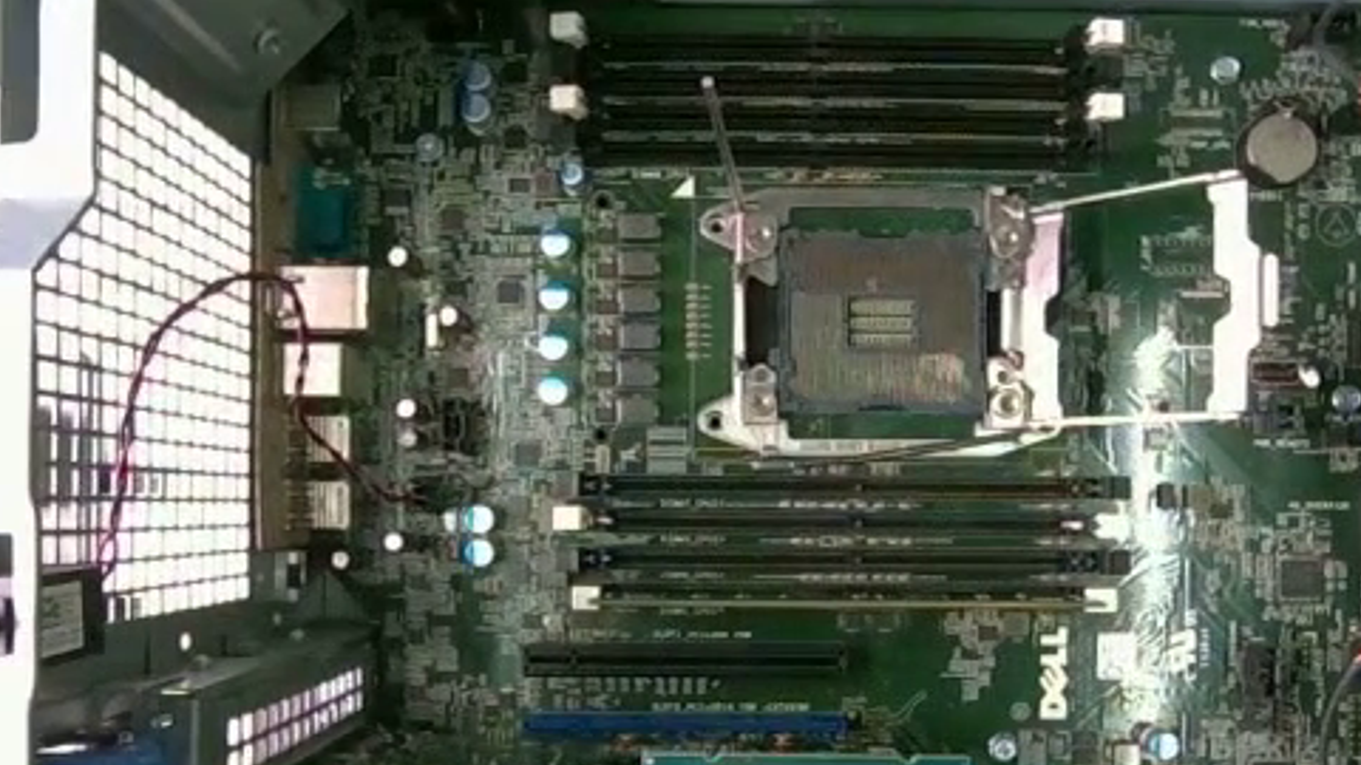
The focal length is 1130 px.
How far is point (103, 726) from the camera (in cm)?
20.9
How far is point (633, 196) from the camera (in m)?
0.321
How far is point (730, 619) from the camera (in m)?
0.319
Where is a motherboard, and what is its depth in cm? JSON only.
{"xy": [849, 383], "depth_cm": 31.8}
